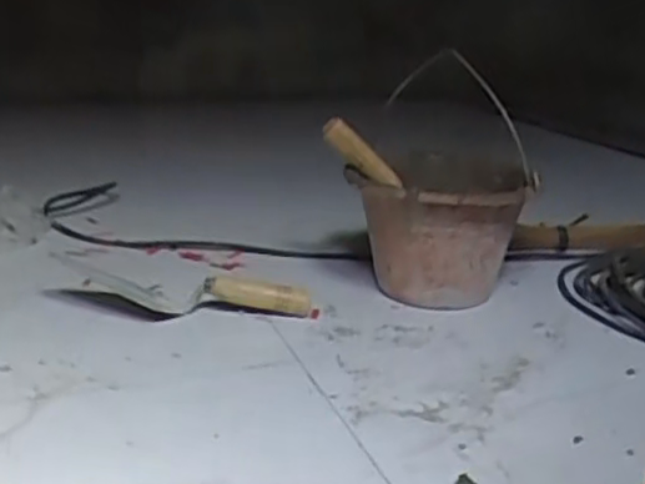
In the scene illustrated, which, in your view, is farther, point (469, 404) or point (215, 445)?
point (469, 404)

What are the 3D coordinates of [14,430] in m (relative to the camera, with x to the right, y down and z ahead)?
(-0.281, 0.173, 0.747)

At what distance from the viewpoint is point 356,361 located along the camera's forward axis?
0.898 metres

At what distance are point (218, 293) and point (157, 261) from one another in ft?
0.647

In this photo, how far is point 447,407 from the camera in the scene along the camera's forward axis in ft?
2.664

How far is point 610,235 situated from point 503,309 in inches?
15.73

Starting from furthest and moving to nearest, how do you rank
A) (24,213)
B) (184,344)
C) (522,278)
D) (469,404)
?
1. (24,213)
2. (522,278)
3. (184,344)
4. (469,404)

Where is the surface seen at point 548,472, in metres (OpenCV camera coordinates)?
(0.199, 0.203, 0.708)

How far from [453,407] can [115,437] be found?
1.077 feet

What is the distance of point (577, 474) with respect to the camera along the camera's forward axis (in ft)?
2.301

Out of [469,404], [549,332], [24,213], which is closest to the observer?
[469,404]

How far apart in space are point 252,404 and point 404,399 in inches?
6.02

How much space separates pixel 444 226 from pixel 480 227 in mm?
45

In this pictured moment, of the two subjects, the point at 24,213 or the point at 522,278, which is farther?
the point at 24,213

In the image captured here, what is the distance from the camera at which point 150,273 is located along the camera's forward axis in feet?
3.663

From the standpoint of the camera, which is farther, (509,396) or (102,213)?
(102,213)

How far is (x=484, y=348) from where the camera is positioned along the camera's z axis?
948mm

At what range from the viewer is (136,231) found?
1578 millimetres

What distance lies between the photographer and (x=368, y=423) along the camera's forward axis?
77.8 cm

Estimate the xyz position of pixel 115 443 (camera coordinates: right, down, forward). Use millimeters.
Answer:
(-185, 180, 730)

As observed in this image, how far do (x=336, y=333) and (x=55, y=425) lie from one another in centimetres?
34.6

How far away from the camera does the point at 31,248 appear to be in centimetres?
127.3

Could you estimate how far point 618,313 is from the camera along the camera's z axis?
41.70 inches
